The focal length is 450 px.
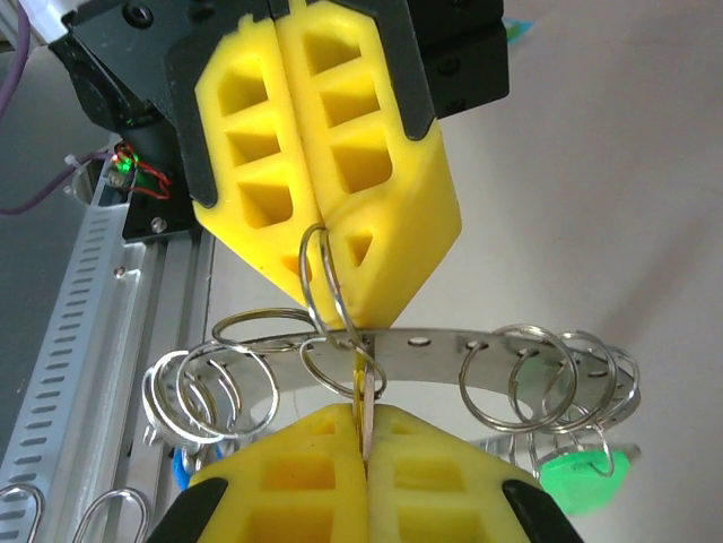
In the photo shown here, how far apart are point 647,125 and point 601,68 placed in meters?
0.09

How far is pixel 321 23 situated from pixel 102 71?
305 millimetres

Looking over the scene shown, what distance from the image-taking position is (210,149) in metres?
0.09

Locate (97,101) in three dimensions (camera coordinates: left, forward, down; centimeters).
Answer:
(19.9, 33.4, -12.9)

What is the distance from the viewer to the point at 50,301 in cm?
36.5

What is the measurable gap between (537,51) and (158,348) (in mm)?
473

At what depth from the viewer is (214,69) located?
0.09 metres

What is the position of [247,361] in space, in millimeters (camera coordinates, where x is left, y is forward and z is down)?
(29, 114, 23)

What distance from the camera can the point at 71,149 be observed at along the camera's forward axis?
476 millimetres

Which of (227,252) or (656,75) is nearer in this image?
(227,252)

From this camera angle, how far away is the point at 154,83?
0.381 feet

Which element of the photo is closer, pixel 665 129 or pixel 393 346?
pixel 393 346

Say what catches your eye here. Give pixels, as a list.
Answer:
- green key [574,472]
- small ring [320,269]
- keyring [435,338]

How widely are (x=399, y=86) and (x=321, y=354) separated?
63 mm

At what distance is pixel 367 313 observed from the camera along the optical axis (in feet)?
0.28

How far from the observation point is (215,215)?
89 mm

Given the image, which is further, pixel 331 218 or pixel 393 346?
pixel 393 346

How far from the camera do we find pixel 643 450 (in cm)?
25.1
